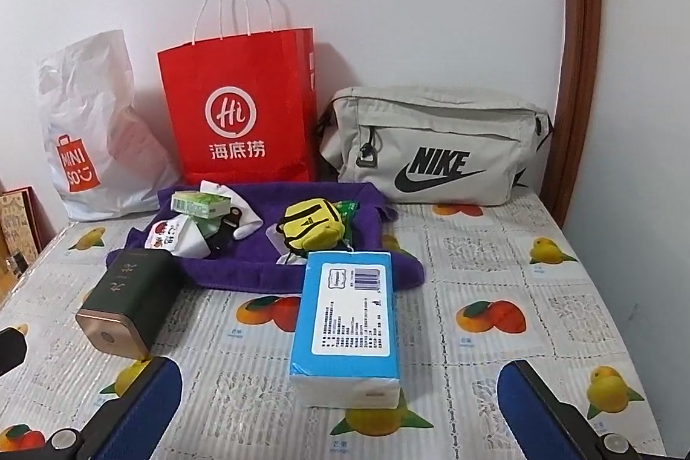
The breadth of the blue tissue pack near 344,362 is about 3.4 inches.
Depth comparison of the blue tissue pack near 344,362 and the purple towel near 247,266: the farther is the purple towel.
